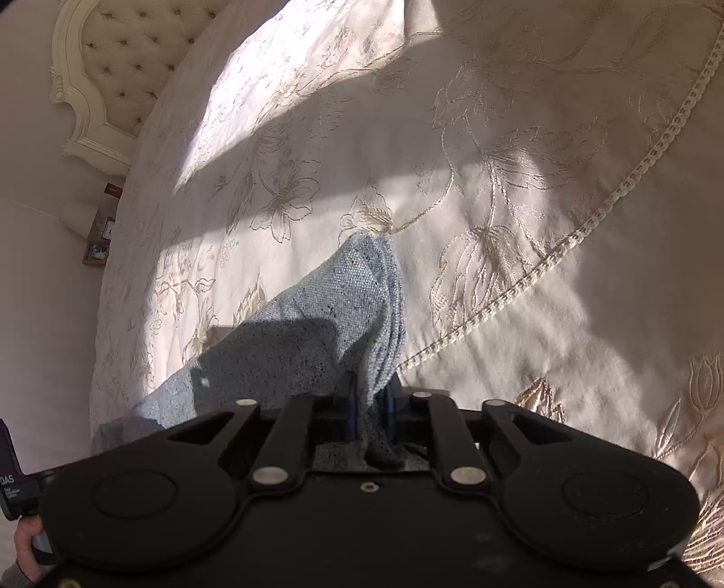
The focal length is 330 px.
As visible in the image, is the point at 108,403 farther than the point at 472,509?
Yes

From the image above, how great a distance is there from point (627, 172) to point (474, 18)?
0.151 m

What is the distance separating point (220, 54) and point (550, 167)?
112.2cm

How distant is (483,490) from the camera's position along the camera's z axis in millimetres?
53

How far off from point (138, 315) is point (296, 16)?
58.8 cm

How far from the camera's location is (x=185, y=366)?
29.3cm

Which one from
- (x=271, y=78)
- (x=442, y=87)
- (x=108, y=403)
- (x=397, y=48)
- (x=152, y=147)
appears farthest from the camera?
(x=152, y=147)

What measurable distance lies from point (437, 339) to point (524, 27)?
0.179 meters

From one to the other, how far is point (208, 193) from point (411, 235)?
0.308m

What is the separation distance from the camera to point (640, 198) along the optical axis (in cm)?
9.2

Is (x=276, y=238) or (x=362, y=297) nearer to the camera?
(x=362, y=297)

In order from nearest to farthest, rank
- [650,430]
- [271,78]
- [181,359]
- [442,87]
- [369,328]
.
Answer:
[650,430] < [369,328] < [442,87] < [181,359] < [271,78]

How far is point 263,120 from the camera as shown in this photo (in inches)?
12.76

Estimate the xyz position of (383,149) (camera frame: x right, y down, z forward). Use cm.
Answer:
(0.7, -9.2, 19.8)

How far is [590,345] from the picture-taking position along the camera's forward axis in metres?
0.102

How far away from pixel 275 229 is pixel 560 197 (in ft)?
0.660

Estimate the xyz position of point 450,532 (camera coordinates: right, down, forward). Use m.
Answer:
(0.012, 0.037, 0.043)

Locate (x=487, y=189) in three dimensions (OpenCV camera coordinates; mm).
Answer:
(54, -51, 147)

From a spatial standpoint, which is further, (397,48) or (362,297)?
(397,48)

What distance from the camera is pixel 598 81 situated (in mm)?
101

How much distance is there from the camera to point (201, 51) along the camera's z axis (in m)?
0.865

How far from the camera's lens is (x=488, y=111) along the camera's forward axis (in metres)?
0.154

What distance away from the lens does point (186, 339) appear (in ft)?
1.017
